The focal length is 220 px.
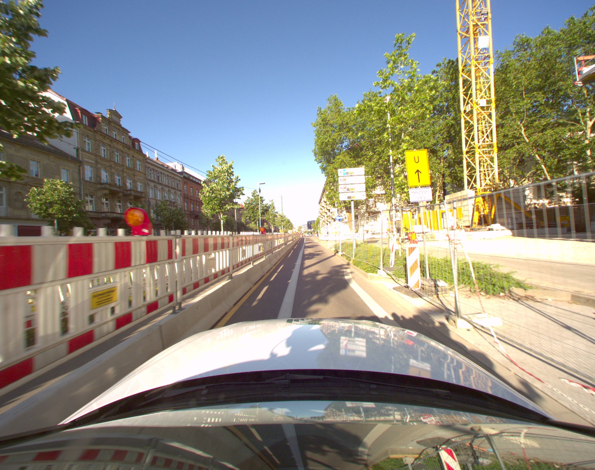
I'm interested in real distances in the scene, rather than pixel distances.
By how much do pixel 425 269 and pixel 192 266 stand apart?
605cm

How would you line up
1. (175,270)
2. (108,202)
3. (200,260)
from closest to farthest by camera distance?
(175,270), (200,260), (108,202)

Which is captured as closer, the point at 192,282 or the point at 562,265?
the point at 192,282

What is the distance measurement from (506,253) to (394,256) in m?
7.88

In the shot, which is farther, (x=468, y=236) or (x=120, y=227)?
(x=120, y=227)

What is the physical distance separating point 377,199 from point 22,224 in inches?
1833

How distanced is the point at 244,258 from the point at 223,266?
167 cm

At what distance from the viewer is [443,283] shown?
5.17 m

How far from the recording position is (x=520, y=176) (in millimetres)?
40291

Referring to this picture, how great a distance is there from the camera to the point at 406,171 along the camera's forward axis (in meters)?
5.53

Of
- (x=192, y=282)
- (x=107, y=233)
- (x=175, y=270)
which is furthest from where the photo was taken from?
(x=107, y=233)

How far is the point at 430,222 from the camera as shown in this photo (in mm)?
23791

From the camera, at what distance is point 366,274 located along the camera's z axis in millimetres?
7642

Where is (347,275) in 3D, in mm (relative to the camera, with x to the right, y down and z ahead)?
(1664, 1497, 8045)

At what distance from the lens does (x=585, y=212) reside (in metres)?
20.7

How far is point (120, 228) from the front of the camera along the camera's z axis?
35.7 metres

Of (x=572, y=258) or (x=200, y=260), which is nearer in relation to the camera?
(x=200, y=260)

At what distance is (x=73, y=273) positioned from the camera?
1701mm

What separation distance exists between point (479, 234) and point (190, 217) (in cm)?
5731

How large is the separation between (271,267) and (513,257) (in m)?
10.5

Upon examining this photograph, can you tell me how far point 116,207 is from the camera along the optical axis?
38257 millimetres

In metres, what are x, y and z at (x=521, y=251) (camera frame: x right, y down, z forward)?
(10.97, 0.89, 11.12)

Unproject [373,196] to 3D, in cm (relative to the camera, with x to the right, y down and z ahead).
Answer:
(1133, -577, 3526)
